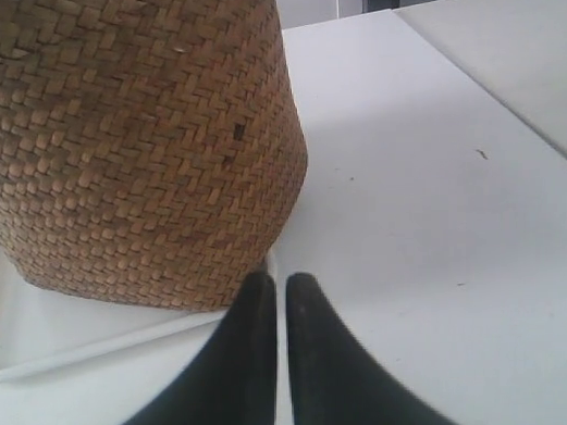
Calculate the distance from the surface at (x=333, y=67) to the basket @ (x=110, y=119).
0.401m
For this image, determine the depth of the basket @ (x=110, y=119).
0.225m
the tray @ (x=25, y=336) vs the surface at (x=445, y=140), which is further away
the surface at (x=445, y=140)
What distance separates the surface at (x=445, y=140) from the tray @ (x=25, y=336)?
0.338m
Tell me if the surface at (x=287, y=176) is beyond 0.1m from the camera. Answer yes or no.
yes
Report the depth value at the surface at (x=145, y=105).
0.228m
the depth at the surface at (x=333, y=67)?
0.585m
